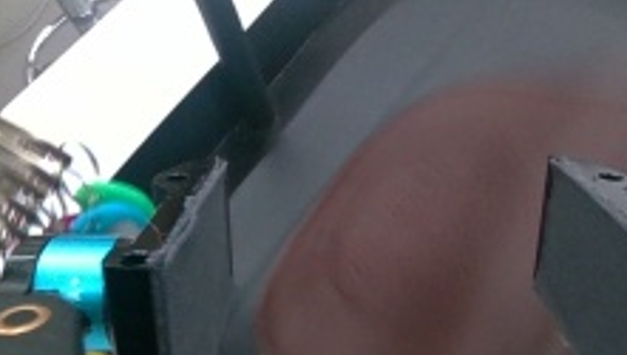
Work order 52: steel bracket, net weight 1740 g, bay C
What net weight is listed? 1740 g
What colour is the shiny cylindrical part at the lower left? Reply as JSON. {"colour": "blue"}
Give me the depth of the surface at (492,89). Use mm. about 226 millimetres
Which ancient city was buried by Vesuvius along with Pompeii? Herculaneum
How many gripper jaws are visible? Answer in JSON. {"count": 2}
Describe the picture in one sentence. A close-up view between two dark gripper jaws shows a blurry, rounded brownish-pink shape against a grey surface, with a bright white area at the upper left.
